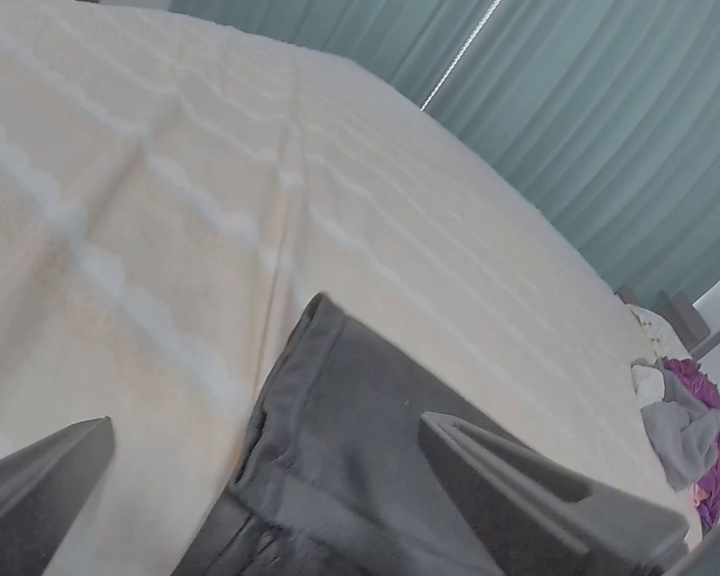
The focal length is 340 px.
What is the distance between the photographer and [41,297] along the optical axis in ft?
0.289

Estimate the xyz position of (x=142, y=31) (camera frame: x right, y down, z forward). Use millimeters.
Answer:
(-245, -313, 286)

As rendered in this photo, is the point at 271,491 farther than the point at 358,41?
No

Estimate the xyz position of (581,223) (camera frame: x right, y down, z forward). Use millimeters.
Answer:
(1031, -267, 1478)

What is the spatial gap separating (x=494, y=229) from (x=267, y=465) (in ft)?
1.683

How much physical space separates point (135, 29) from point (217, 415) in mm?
444

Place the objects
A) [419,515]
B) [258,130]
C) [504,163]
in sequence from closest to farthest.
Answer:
[419,515], [258,130], [504,163]

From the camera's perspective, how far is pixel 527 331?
351 millimetres

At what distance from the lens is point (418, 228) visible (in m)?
0.336

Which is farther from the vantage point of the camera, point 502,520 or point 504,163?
point 504,163

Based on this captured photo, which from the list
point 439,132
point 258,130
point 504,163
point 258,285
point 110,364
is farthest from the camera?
point 504,163

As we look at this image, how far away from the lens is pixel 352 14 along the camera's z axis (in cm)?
126.9

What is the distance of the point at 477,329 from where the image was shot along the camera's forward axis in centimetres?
28.1

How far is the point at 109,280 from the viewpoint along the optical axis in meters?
0.112

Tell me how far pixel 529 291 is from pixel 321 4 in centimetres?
157.7

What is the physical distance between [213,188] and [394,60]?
59.11 inches

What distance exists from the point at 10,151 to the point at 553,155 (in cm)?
170.3

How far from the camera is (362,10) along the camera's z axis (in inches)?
49.28

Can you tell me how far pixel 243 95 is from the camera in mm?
306

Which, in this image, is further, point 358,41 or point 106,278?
point 358,41

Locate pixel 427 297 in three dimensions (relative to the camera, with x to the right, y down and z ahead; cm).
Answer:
(5.1, 0.7, 26.3)

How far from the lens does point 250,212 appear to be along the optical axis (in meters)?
0.193

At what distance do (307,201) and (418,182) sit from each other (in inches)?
9.61
